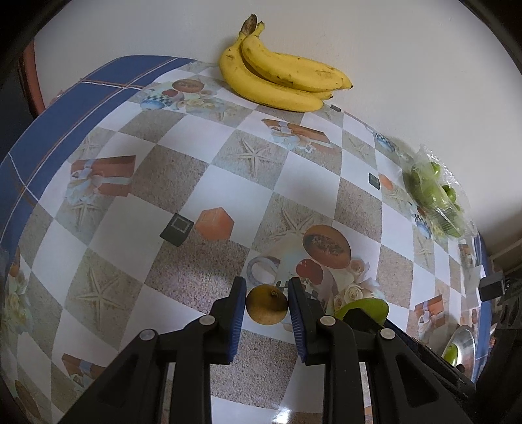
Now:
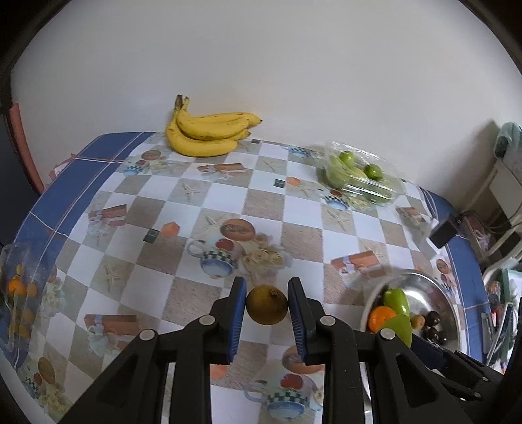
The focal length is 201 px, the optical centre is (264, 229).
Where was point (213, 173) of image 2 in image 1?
[289, 136]
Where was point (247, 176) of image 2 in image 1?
[336, 156]
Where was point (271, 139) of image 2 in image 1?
[353, 112]
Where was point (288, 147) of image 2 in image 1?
[372, 131]
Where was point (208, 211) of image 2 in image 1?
[284, 202]
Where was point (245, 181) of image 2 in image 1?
[336, 163]
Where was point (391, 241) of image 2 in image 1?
[453, 284]
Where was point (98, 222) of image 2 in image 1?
[83, 182]
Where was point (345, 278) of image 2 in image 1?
[421, 328]
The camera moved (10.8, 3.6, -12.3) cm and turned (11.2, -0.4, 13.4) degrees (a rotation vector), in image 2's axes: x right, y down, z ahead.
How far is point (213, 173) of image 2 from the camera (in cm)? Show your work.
Match in image 1: (289, 136)
Lens distortion: too large to triangulate
Estimated depth ≈ 36.9 cm
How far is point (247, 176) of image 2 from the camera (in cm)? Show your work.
Match in image 1: (336, 156)
Lens distortion: too large to triangulate
Estimated depth ≈ 37.5 cm
